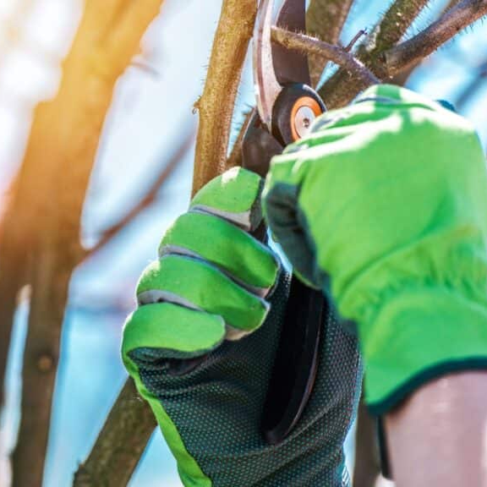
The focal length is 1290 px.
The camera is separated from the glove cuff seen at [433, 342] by 665 millimetres.
